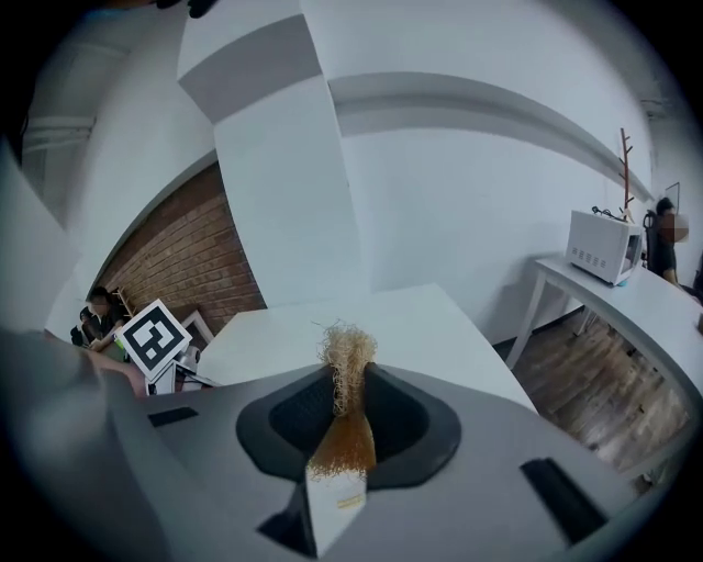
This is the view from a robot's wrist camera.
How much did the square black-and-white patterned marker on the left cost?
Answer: The photo doesn't show its price, so I can't tell.
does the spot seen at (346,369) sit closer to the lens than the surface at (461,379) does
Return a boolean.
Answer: True
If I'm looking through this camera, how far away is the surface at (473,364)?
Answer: 24.8 cm
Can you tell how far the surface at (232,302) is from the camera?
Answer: 83.0 cm
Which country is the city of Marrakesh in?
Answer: Marrakesh is in Morocco.
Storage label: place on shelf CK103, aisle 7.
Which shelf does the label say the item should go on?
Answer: Shelf CK103.
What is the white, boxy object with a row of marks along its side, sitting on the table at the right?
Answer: It looks like a microwave oven.
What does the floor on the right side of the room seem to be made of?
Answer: It seems to be made of wood or wood-look planks.
